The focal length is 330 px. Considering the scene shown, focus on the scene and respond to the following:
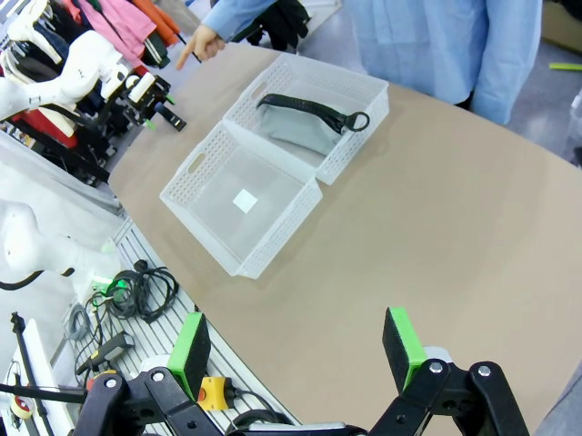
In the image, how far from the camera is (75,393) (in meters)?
0.58

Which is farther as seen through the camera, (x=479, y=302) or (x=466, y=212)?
(x=466, y=212)

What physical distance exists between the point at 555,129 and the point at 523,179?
1.32 meters

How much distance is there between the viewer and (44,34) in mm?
1180

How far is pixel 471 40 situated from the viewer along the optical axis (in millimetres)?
452

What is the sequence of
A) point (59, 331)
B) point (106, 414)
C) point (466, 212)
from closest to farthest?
1. point (106, 414)
2. point (466, 212)
3. point (59, 331)

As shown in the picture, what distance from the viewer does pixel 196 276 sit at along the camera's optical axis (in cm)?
63.7

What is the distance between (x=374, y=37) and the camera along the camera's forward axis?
0.57 metres

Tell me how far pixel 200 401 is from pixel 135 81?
75.9cm

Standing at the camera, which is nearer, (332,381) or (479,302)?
(479,302)

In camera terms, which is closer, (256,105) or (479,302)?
(479,302)

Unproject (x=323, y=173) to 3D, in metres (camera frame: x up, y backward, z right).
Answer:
(0.085, -0.544, 0.053)

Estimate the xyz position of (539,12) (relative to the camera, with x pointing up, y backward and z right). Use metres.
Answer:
(0.331, -0.326, 0.387)

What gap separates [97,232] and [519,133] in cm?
252.7

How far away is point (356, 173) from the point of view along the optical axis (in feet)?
1.89

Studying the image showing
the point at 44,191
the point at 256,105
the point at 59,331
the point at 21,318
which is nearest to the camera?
the point at 256,105

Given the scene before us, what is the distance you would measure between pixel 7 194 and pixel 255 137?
157.8 cm

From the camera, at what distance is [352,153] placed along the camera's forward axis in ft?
1.90

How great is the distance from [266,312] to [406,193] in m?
0.31

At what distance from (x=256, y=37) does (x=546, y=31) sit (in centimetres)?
215.4

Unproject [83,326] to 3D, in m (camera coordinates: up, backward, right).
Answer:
(-0.346, -0.926, -0.704)

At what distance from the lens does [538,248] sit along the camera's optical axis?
395 millimetres

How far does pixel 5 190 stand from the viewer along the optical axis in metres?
1.26
